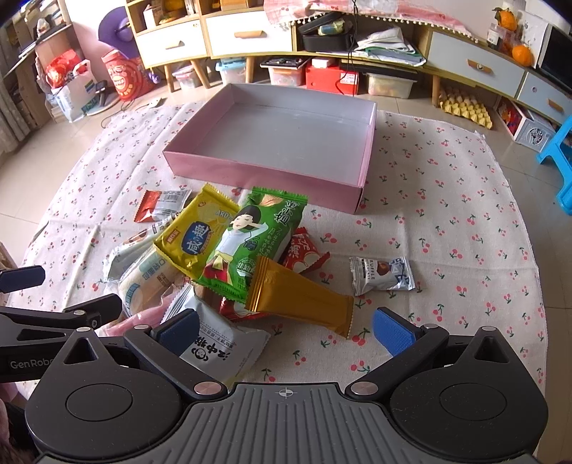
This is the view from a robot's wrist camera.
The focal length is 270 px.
What would you say the width of the green packet at (x=263, y=226) is? A rough figure will do.
Answer: 5 centimetres
In terms of distance to the camera, which is greater: the cherry-print cloth or the yellow packet at (x=187, y=242)?
Answer: The cherry-print cloth
Camera distance of the pink box? A rough figure will do.
Answer: 37 centimetres
Guess how far the green packet at (x=263, y=226) is from the lens. A rough figure will do.
Answer: 21 centimetres
